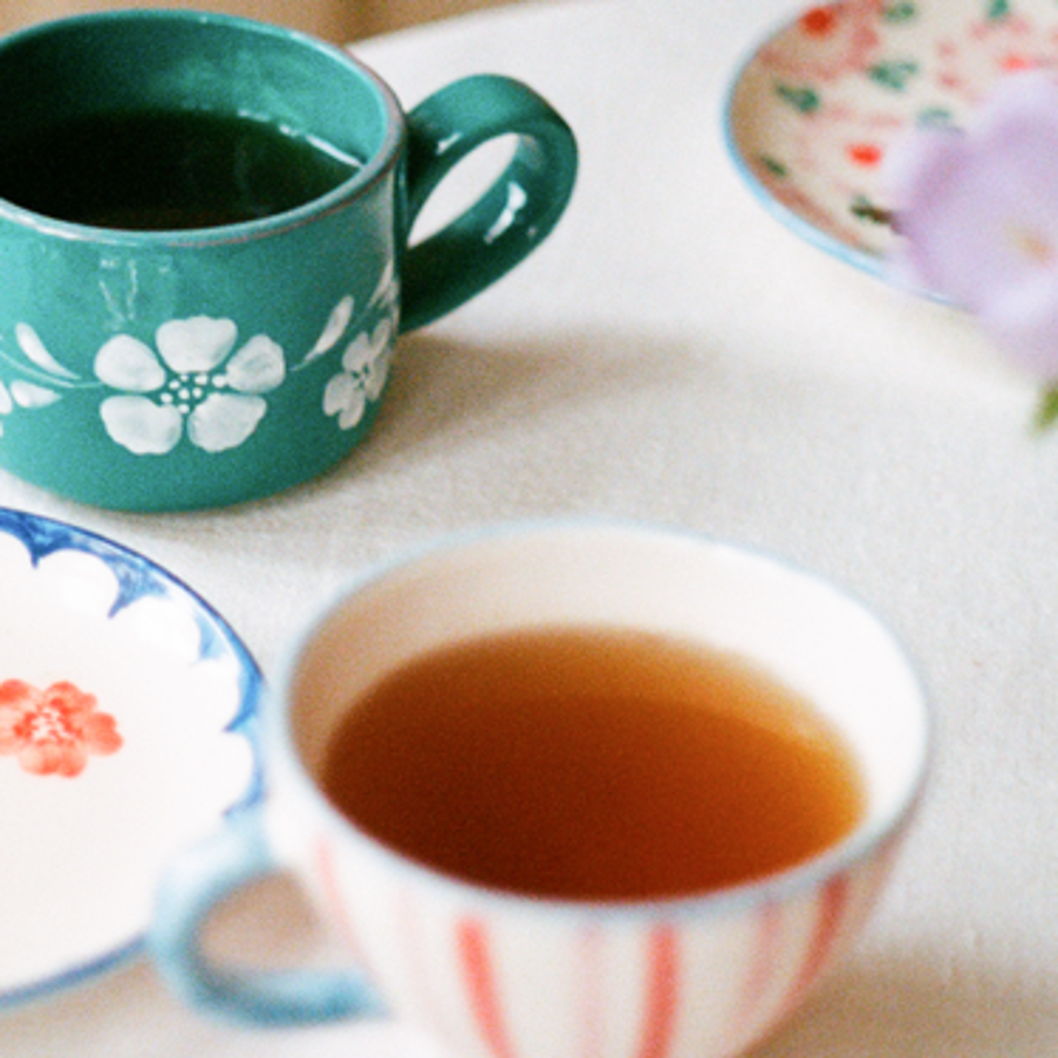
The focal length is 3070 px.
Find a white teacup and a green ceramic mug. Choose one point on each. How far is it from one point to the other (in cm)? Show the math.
White teacup: pixel (544, 957), depth ≈ 41.1 cm
Green ceramic mug: pixel (199, 247), depth ≈ 54.0 cm
Gap in the image plane ≈ 11.2 cm
Depth gap = 54.0 - 41.1 = 12.9 cm
Distance = √(gap in the image plane² + depth gap²) = √(11.2² + 12.9²) = 17.1 cm
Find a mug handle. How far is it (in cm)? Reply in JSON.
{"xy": [499, 205], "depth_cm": 61.6}
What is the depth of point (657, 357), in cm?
63.7
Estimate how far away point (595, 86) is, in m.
0.74
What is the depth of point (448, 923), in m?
0.41
